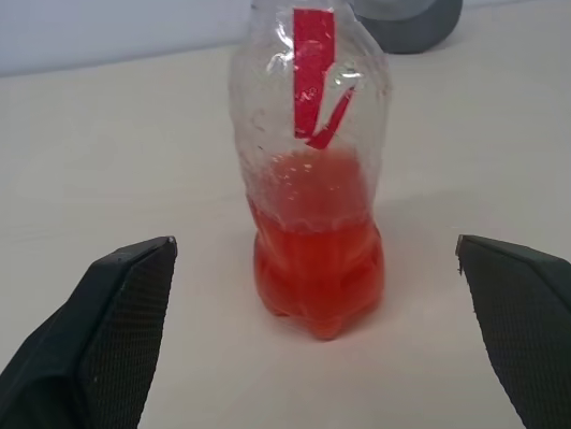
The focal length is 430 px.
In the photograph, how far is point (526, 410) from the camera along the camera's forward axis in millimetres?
75

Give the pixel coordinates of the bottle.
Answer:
(313, 146)

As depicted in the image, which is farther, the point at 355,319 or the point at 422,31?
the point at 422,31

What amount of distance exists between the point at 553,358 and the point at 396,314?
13.6 cm

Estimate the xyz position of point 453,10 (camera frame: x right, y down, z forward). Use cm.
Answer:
(18.3, -22.2, 45.1)

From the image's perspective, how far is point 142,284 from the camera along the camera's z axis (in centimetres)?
8.0

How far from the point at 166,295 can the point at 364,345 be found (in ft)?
0.396

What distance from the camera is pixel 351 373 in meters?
0.181

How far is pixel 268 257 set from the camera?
0.551 feet

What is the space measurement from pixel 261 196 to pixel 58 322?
0.090 metres

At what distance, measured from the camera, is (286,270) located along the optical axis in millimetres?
164

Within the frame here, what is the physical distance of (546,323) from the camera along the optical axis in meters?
0.070

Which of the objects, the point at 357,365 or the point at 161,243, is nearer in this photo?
the point at 161,243

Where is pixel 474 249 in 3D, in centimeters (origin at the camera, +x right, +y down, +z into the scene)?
(4.3, 0.8, 9.6)

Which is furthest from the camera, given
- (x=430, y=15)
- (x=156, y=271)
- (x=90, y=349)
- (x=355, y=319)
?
(x=430, y=15)

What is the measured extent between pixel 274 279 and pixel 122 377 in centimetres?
10.3

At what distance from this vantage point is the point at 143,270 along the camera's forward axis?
8.2 centimetres

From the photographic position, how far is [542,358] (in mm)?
71
